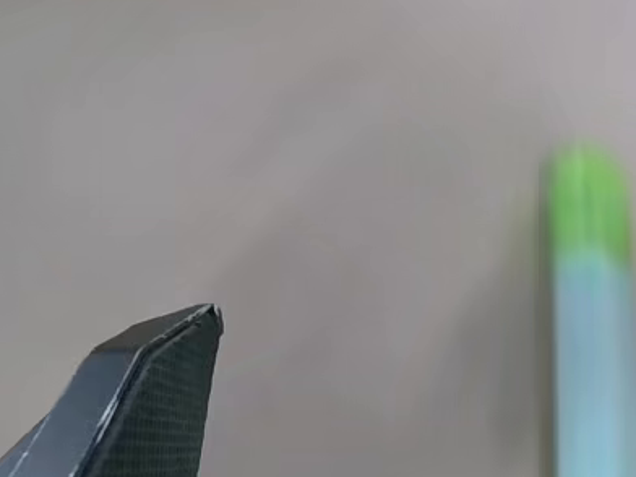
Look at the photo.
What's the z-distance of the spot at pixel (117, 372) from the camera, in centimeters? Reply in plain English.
The spot at pixel (117, 372) appears at a camera distance of 7.2 cm.
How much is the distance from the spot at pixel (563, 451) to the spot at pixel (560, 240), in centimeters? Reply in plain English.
The distance from the spot at pixel (563, 451) to the spot at pixel (560, 240) is 6.4 cm.
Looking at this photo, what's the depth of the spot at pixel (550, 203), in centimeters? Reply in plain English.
The distance from the camera to the spot at pixel (550, 203) is 19.5 cm.
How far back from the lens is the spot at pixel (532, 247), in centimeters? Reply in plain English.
The spot at pixel (532, 247) appears at a camera distance of 18.6 cm.
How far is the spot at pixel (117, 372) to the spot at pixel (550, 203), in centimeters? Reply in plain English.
distance from the spot at pixel (117, 372) to the spot at pixel (550, 203) is roughly 15.7 cm
